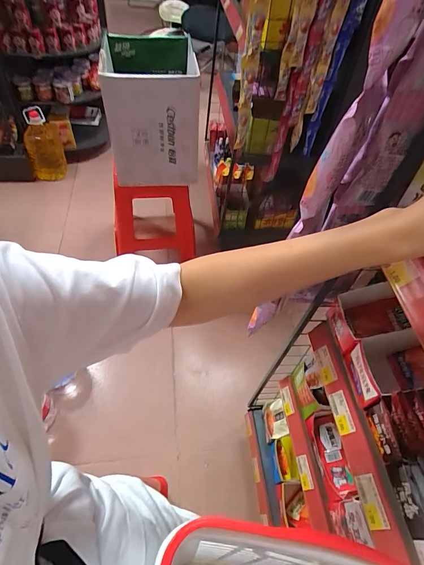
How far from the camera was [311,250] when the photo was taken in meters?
0.288

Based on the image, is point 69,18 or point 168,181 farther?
point 69,18

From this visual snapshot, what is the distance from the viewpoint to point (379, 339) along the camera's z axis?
18.88 inches

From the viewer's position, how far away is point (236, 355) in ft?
3.752

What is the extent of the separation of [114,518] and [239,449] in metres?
0.644

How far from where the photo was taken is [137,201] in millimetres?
1497

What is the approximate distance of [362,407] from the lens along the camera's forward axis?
47.8 cm

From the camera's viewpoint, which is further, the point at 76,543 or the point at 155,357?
the point at 155,357

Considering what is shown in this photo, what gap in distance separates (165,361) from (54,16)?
1.374 m

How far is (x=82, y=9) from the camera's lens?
1.296m

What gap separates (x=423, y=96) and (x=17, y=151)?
1.646 meters

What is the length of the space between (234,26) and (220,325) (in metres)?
0.975

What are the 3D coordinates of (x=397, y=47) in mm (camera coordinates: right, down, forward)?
(134, -169, 235)

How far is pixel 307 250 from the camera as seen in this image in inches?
11.42

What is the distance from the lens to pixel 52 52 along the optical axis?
1.294m

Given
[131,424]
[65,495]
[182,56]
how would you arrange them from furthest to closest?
[131,424] > [182,56] > [65,495]

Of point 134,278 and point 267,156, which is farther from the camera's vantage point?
point 267,156

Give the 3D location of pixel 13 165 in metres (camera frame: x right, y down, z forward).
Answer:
(-0.924, -0.543, 1.520)

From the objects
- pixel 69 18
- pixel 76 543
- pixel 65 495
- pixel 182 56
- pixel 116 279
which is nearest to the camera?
pixel 116 279

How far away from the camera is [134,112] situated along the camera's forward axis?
88.4 cm

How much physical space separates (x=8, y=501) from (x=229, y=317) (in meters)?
0.913

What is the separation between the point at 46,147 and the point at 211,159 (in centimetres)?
75.2

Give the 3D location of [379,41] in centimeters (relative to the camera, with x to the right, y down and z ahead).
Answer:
(12.1, -17.4, 23.6)
